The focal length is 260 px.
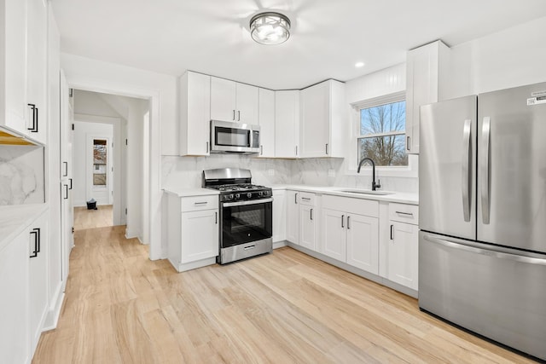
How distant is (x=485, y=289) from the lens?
1838 mm

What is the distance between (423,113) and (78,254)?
438 centimetres

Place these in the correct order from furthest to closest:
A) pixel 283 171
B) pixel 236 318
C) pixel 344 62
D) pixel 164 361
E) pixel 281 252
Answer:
pixel 283 171
pixel 281 252
pixel 344 62
pixel 236 318
pixel 164 361

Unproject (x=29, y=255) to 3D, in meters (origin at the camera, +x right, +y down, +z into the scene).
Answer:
(-1.32, 0.40, 1.43)

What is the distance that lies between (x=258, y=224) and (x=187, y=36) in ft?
7.43

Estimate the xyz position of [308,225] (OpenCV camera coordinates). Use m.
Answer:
(0.47, 0.58, 3.49)

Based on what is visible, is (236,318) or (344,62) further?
(344,62)

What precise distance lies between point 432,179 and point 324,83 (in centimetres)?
214

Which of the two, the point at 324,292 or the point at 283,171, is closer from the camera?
the point at 324,292

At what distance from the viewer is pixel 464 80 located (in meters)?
2.54

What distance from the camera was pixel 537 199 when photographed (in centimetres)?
163

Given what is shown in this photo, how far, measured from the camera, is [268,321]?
205 centimetres

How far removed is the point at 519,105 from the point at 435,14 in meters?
0.96

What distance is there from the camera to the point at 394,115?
3.31 m

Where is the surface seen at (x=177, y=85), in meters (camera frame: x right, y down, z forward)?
(-1.26, -1.27, 3.48)

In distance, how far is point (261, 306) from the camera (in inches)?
89.1

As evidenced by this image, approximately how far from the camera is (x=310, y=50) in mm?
2715

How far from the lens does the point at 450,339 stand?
184cm

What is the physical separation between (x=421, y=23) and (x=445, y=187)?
4.51ft

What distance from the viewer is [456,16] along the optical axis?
209cm

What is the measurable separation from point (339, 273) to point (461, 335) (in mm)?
1237

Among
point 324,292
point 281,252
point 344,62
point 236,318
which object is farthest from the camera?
point 281,252

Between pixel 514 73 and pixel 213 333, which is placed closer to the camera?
pixel 213 333
